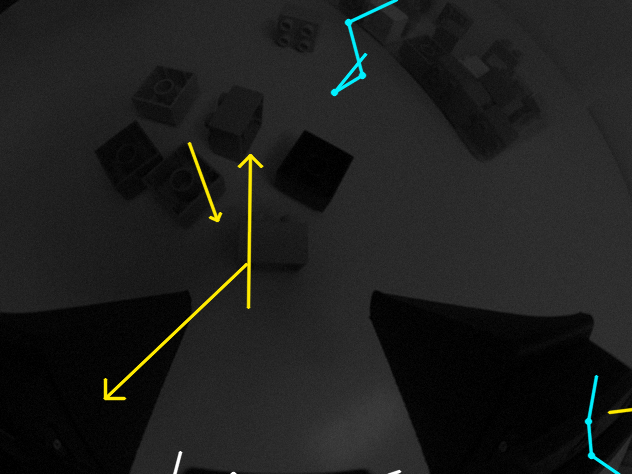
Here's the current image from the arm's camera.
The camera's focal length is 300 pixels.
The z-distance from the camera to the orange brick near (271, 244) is 13.0 cm.
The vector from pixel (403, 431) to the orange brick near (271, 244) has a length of 13.9 cm.
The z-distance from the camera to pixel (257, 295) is 15.3 cm.
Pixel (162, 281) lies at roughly 14.4 cm from the camera.
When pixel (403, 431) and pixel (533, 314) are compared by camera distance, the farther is pixel (533, 314).
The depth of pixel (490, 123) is 17.8 cm.
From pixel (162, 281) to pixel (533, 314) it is 26.6 cm.
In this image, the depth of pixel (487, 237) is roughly 19.4 cm.
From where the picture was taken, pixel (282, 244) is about 13.1 cm away.
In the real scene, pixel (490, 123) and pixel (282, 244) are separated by 17.1 cm, point to point.
